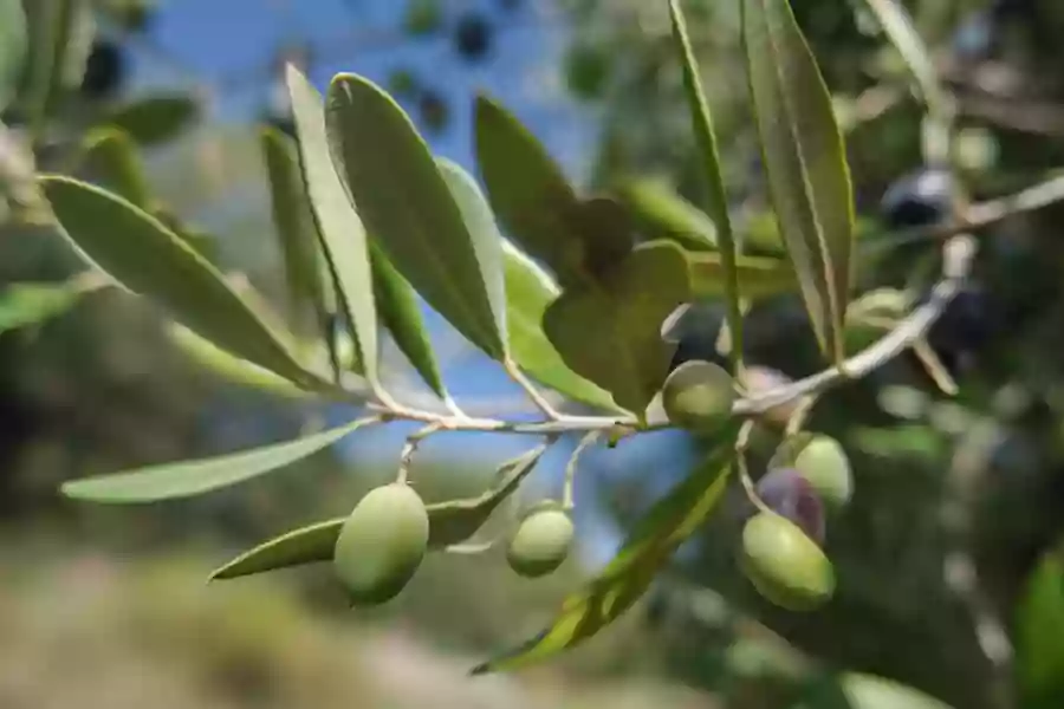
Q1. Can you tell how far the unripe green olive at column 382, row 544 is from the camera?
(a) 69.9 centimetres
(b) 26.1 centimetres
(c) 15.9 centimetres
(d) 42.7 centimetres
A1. b

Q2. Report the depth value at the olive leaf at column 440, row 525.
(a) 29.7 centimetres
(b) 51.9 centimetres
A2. a

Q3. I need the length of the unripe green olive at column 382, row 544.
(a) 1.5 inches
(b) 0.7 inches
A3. b

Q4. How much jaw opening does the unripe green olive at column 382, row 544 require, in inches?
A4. 0.5 inches

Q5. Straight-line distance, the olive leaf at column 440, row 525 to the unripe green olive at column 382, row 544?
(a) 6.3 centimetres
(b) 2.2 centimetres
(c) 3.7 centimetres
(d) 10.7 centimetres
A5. c

